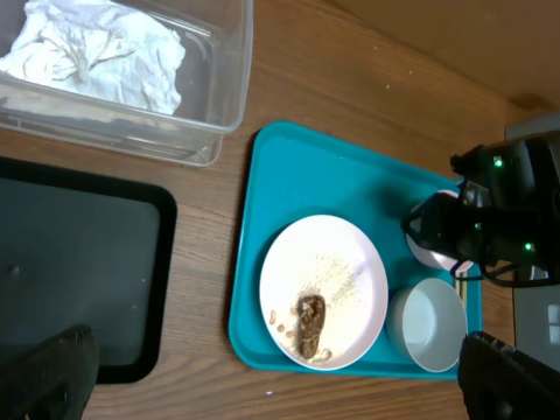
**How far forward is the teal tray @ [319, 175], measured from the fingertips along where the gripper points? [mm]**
417

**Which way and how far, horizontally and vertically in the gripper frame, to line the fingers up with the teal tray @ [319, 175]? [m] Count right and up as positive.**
(+0.053, -0.113)

